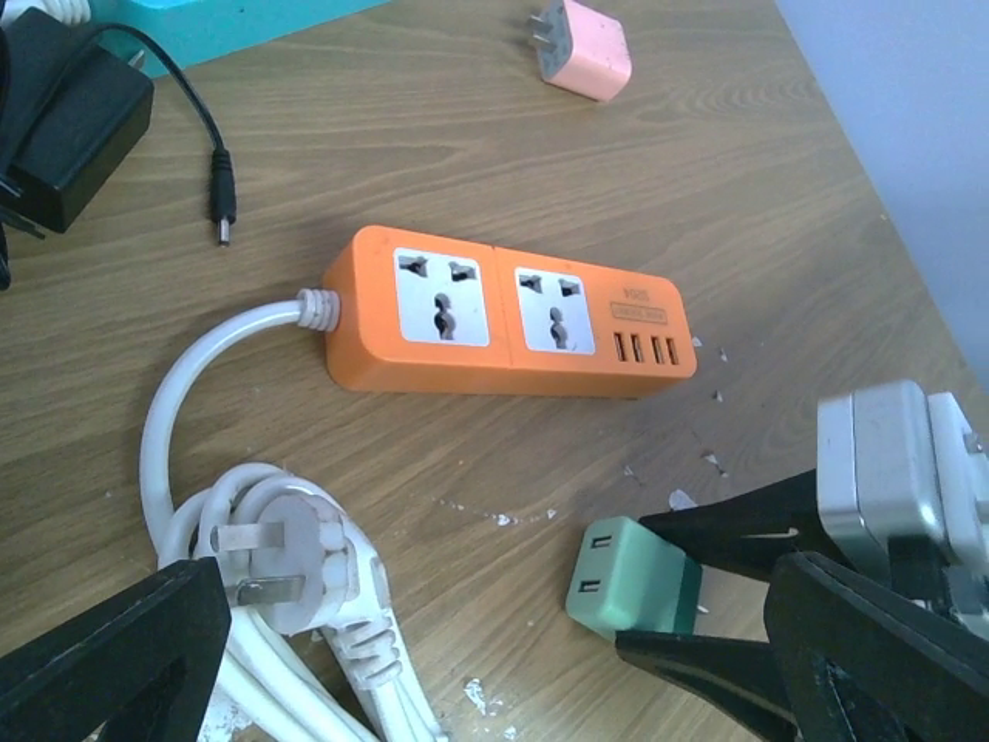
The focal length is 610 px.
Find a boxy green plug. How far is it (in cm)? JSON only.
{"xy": [631, 577], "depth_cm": 22.3}
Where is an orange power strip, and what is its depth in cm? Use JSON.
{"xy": [512, 309], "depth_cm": 22.3}
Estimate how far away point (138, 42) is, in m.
0.19
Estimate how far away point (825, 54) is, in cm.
56.8
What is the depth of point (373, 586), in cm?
16.6
